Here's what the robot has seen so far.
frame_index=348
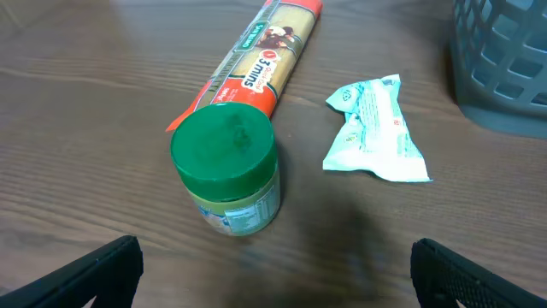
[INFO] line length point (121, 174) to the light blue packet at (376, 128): 23.5 centimeters.
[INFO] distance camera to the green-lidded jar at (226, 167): 15.9 centimeters.
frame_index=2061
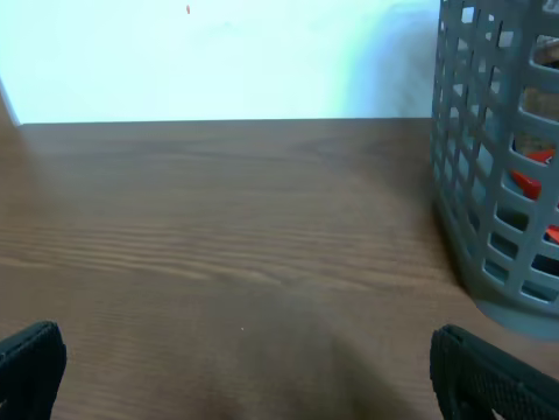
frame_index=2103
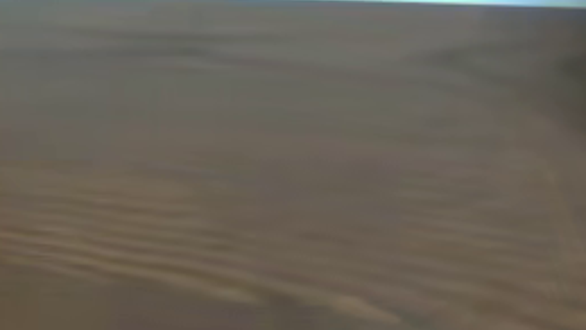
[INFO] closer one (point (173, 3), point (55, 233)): Point (55, 233).
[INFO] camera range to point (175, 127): 46.8 centimeters.
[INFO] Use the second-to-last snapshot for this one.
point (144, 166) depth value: 50.0 centimeters.
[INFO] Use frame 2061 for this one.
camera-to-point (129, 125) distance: 62.4 centimeters.
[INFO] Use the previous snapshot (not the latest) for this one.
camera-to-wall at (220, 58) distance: 56.7 centimeters.
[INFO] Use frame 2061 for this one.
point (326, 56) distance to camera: 55.5 centimeters.
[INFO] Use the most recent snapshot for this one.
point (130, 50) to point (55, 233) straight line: 21.9 centimeters.
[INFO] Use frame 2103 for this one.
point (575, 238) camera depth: 36.7 centimeters.
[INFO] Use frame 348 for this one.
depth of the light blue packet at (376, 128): 22.6 centimeters.
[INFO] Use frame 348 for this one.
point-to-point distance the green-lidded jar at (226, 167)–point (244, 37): 25.3 centimeters.
